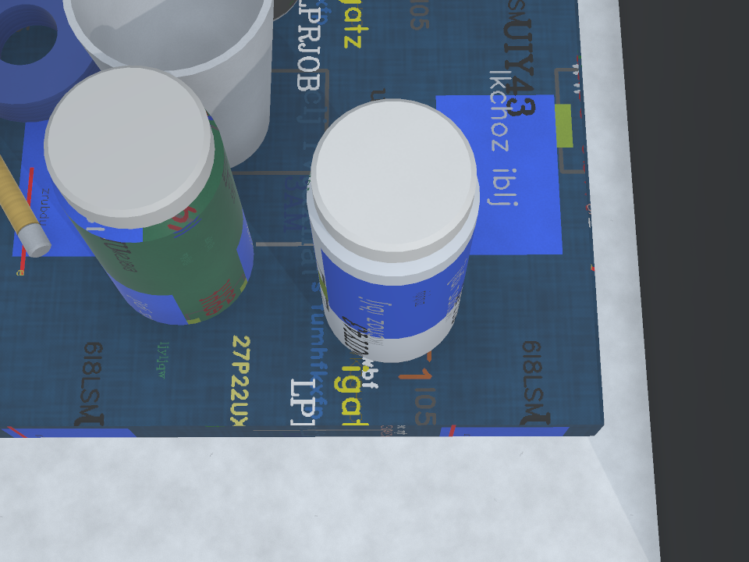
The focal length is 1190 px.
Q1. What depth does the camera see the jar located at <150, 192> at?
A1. about 0.408 m

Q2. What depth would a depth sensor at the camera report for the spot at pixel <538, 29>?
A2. about 0.574 m

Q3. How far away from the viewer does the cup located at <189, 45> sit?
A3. about 0.549 m

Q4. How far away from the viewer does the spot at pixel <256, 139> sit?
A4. about 0.543 m

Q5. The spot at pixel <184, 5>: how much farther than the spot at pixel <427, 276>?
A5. about 0.110 m

